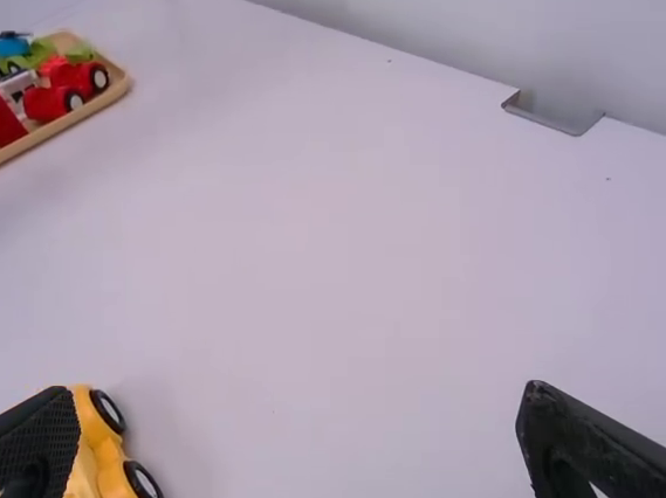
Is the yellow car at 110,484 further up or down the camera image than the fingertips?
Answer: down
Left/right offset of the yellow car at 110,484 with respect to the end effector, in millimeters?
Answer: left: 79 millimeters
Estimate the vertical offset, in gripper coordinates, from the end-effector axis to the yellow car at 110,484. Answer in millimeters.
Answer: down: 107 millimeters
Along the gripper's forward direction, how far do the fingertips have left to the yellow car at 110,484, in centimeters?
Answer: about 6 centimeters
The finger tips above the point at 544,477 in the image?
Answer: yes
